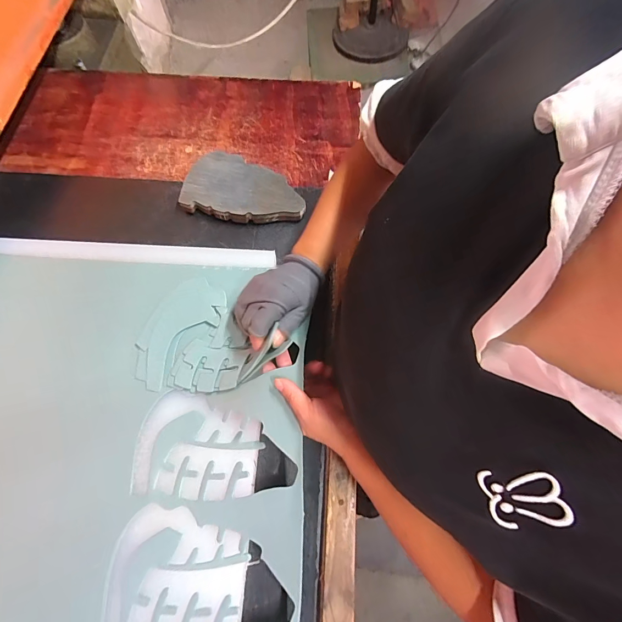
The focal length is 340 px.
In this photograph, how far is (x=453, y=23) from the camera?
1.79 m

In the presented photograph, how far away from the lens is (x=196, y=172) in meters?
0.55

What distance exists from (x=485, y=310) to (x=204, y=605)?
39.9cm

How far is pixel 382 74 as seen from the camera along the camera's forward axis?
1803 millimetres

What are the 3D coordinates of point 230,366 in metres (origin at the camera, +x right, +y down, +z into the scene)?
(-0.101, 0.069, 0.424)

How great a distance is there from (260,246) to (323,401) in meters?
0.26

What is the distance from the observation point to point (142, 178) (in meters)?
0.58

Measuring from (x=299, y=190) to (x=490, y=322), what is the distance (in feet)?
1.45

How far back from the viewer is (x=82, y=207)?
0.54m

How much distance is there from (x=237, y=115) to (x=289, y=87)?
115 millimetres

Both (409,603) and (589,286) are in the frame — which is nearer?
(589,286)

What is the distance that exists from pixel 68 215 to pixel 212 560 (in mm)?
533

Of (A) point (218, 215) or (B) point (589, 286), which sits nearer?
(B) point (589, 286)

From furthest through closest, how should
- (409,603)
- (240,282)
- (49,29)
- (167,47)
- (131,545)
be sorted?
(167,47) > (409,603) > (49,29) > (240,282) > (131,545)

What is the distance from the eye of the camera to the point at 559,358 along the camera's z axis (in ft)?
0.56

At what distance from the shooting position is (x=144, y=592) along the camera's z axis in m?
0.35

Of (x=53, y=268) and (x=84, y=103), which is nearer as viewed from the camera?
(x=53, y=268)

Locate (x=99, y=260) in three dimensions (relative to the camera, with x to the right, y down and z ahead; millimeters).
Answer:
(-306, -73, 490)

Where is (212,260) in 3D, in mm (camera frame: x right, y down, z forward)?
(-143, -74, 492)

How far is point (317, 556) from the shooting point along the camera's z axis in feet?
1.27

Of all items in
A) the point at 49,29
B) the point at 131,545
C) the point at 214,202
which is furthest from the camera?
the point at 49,29

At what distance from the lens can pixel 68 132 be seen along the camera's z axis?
0.62m

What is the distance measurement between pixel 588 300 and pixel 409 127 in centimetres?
20.2
